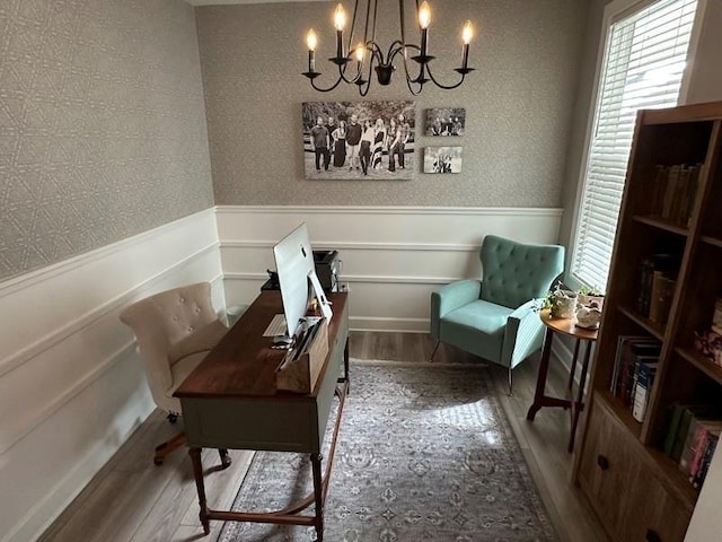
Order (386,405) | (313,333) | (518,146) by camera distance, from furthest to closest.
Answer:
(518,146)
(386,405)
(313,333)

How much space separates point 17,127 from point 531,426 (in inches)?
119

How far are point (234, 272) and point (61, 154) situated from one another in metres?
1.99

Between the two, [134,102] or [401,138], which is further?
[401,138]

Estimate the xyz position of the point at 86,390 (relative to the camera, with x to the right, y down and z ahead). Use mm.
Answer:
(-1405, 609, 2129)

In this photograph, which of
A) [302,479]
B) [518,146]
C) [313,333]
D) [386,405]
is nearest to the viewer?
[313,333]

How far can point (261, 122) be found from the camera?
337 centimetres

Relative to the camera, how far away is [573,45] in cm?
303

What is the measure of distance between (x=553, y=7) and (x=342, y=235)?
2.29 m

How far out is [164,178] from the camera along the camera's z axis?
280 cm

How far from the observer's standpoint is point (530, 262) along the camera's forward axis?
318 centimetres

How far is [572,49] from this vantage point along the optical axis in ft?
9.95

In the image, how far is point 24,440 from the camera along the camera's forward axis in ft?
5.84

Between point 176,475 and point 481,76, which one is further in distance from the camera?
point 481,76

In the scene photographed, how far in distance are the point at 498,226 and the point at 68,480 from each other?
3255 mm

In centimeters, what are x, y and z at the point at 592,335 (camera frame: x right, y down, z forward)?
(121, 34, 216)

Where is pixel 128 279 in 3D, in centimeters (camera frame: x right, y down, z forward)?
(-137, 5, 244)

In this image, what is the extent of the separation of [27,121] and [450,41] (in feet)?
8.84

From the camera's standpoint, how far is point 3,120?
1.64 metres

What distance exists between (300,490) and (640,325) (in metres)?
1.74

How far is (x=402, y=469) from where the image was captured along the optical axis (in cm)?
222

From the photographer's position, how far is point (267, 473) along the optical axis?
219 centimetres
